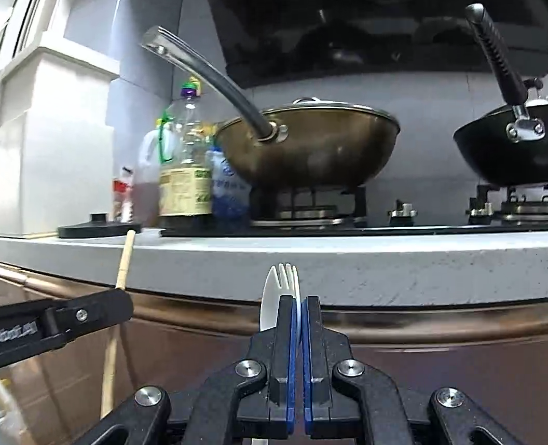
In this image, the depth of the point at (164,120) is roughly 0.569 m.
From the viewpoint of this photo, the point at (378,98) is 0.745 m away.
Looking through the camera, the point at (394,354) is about 0.228 m away.
